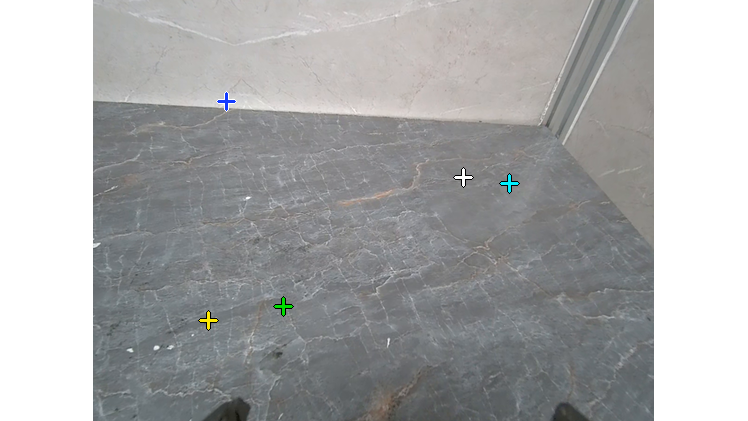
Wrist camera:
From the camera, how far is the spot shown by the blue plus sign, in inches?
16.8 in

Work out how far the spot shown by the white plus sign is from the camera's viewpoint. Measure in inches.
13.4 in

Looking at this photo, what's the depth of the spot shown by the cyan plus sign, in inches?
13.3 in

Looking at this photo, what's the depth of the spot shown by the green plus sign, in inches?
8.5 in

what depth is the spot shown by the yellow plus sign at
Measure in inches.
8.1 in

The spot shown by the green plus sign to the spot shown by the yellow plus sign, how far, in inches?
1.8 in

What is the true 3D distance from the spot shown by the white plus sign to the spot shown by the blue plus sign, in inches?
12.2 in

